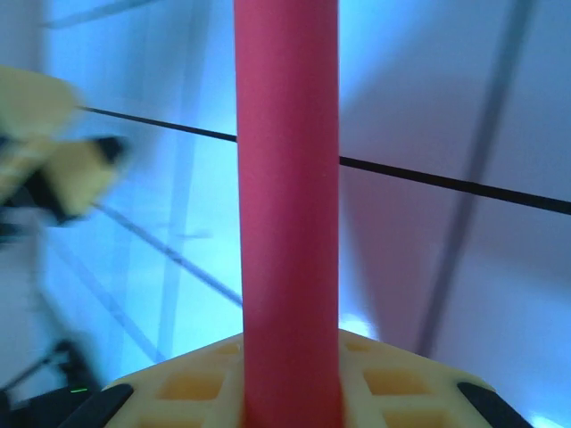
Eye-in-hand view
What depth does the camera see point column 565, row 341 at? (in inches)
about 4 inches
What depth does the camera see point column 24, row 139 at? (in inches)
about 6 inches
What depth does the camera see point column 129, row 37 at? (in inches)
about 13 inches
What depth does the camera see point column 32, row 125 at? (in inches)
about 6 inches
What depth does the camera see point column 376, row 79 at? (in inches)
about 6 inches
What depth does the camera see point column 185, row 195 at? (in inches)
about 11 inches
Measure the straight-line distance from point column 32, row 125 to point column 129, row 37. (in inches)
about 9 inches
